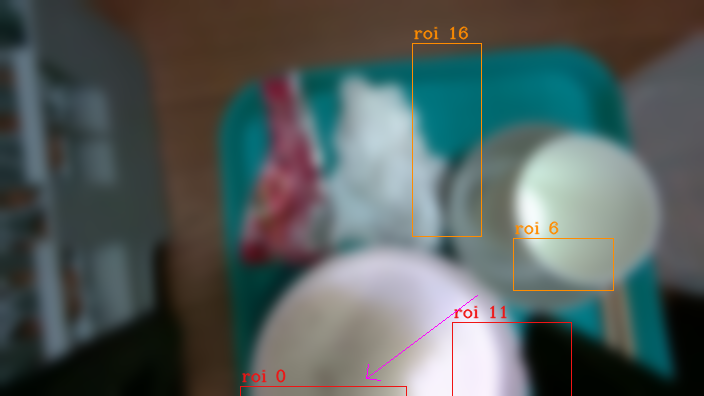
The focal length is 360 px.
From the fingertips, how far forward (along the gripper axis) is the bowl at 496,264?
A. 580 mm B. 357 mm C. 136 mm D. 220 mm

C

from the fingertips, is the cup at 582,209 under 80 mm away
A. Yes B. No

B

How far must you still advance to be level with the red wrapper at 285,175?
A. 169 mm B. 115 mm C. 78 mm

A

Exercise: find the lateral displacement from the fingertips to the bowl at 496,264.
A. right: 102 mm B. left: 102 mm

A

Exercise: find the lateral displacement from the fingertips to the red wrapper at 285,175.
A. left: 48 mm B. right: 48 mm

A

